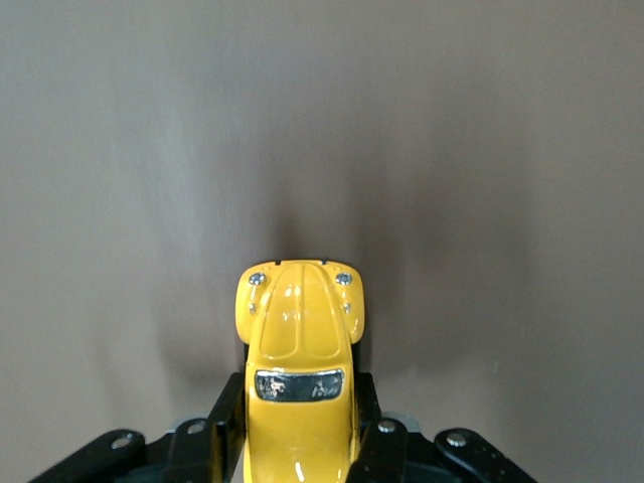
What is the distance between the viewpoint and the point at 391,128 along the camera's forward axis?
5.87 inches

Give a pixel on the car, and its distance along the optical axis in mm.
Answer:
(301, 332), 134 mm

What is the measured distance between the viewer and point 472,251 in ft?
0.518

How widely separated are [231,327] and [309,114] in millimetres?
88

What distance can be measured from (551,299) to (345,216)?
0.094m

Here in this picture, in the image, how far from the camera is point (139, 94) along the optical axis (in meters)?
0.142

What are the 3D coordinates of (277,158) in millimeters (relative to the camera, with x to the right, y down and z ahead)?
(-18, -33, 147)

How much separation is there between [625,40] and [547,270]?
0.305 feet

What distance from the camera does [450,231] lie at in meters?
0.156

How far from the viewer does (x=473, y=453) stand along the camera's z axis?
3.99 inches

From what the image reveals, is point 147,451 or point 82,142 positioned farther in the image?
point 82,142

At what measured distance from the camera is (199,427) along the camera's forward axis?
11.6 cm

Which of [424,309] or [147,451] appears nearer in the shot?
[147,451]

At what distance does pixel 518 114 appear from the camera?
151 mm

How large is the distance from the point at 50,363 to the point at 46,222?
5.6cm

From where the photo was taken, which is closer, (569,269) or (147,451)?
(147,451)

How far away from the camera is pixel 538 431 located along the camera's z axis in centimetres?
17.1

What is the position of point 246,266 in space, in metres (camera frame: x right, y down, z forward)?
(-0.031, 0.008, 0.153)
